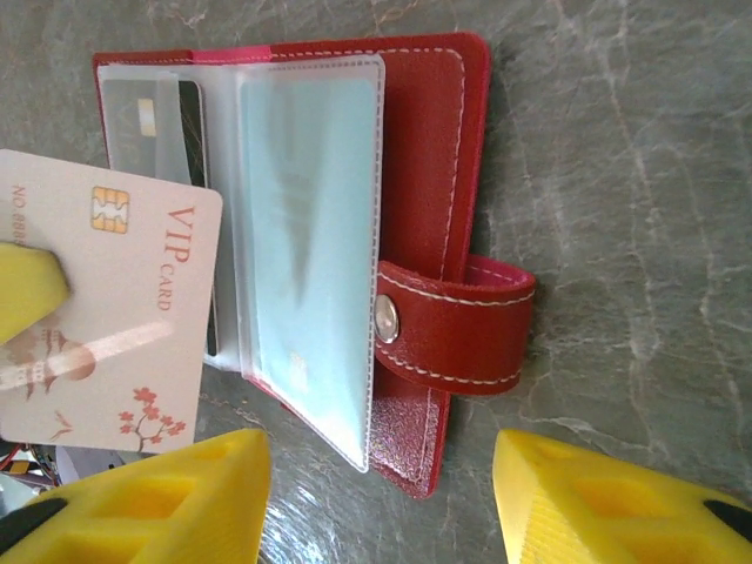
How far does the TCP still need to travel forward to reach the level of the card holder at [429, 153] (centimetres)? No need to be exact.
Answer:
about 2 centimetres
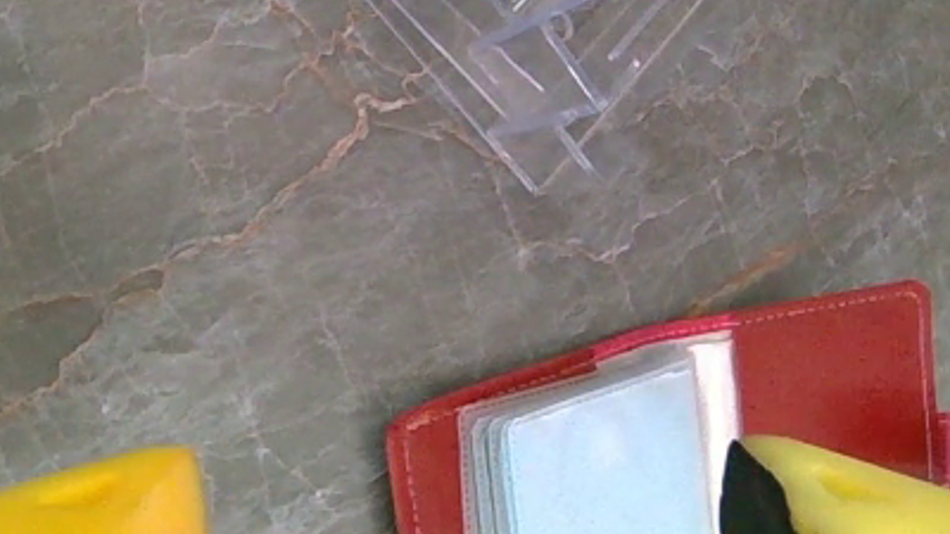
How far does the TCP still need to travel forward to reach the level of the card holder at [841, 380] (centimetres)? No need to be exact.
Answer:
about 13 centimetres
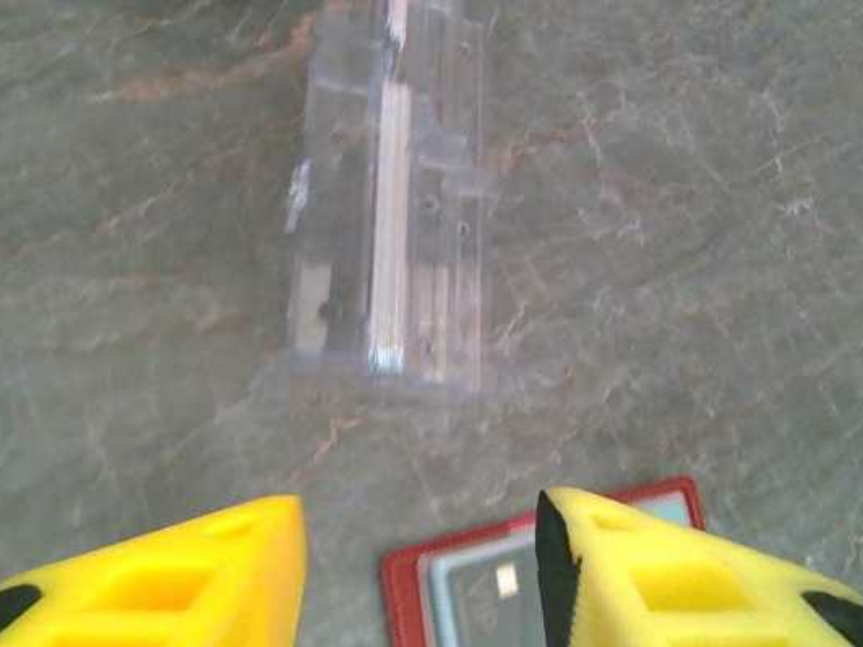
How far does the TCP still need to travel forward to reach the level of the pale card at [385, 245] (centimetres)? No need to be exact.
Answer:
about 10 centimetres
